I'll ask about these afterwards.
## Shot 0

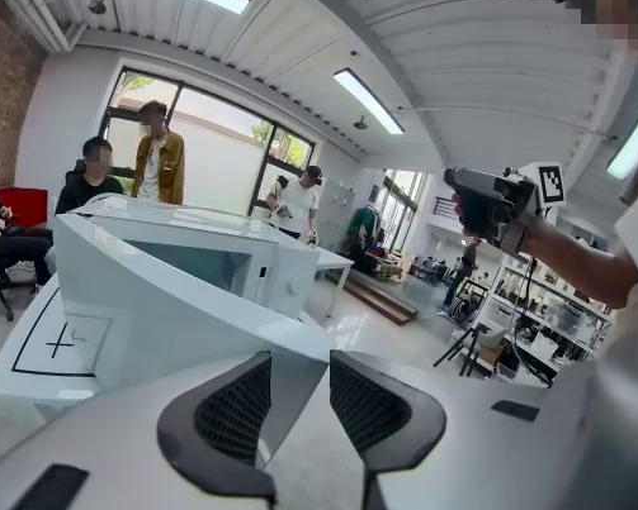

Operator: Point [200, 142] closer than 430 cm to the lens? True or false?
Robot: True
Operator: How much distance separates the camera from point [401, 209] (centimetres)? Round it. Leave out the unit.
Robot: 579
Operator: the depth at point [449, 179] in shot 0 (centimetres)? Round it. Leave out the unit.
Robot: 26
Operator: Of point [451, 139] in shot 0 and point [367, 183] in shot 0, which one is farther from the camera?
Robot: point [367, 183] in shot 0
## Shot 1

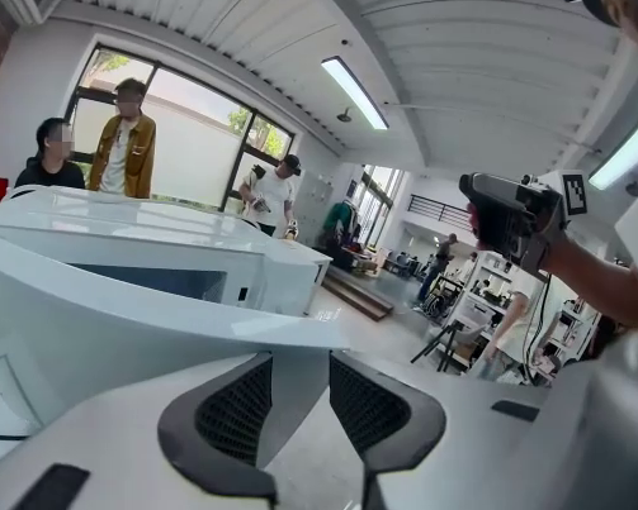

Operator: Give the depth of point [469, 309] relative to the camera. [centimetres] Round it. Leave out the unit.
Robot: 221
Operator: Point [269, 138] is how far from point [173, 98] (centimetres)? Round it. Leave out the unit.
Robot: 178
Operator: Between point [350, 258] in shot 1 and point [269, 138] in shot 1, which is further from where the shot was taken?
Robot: point [350, 258] in shot 1
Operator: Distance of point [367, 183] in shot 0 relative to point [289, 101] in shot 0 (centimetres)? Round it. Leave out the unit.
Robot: 278
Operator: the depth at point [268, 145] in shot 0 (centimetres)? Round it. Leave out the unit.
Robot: 316
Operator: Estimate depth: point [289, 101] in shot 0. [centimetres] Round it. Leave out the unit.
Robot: 271
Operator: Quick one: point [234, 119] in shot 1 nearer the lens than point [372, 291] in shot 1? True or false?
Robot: True
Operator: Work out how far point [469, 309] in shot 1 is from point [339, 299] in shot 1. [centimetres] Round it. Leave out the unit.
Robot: 202
